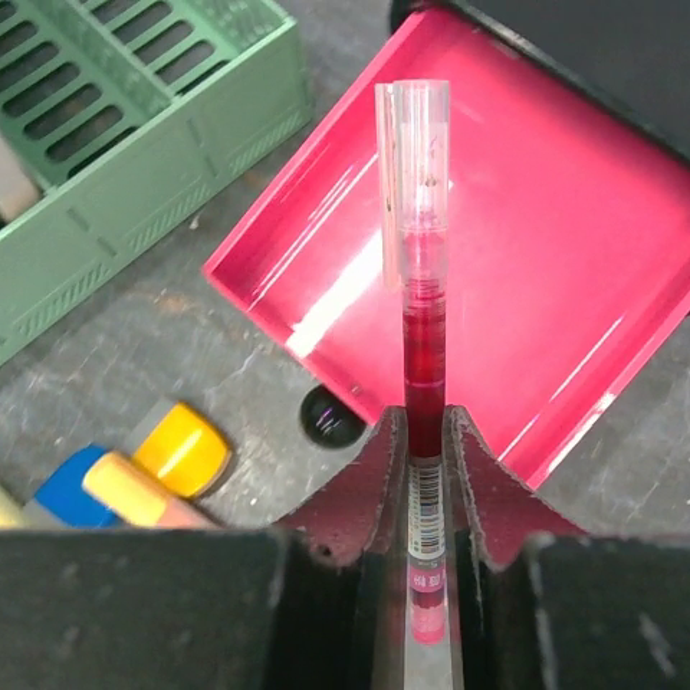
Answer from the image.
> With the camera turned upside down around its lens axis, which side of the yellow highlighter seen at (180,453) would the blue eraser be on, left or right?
Right.
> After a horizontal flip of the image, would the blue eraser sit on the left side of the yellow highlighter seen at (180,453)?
No.
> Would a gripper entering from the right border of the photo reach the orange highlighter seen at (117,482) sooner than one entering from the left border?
No.
